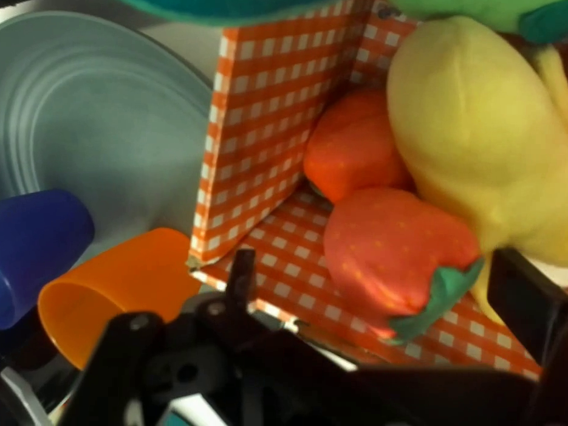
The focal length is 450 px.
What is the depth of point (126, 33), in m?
0.214
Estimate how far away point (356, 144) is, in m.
0.170
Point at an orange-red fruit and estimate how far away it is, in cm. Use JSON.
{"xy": [353, 146], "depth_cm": 17.1}
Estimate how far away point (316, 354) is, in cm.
9.1
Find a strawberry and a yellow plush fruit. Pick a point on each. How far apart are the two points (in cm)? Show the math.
Strawberry: pixel (395, 256), depth ≈ 14.0 cm
Yellow plush fruit: pixel (477, 122), depth ≈ 12.6 cm
Offset in the image plane ≈ 4.4 cm
Depth offset = 14.0 − 12.6 = 1.4 cm
Distance = √(offset in the image plane² + depth offset²) = √(4.4² + 1.4²) = 4.6 cm
